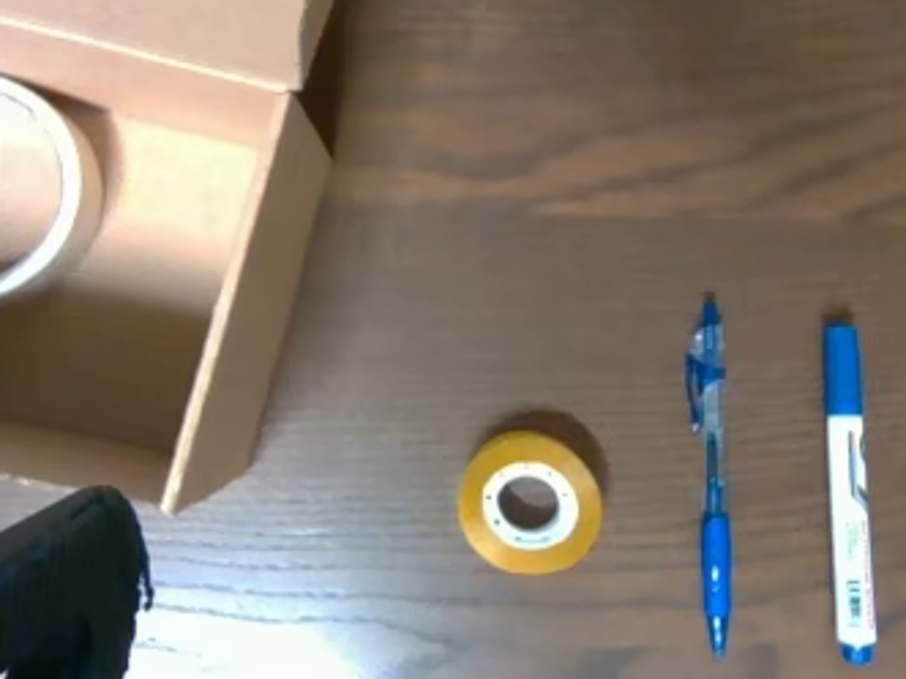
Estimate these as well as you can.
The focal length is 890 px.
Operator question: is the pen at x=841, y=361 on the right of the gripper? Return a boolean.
true
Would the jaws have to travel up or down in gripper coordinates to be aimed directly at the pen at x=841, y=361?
down
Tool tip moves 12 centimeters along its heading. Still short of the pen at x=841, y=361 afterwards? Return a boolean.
true
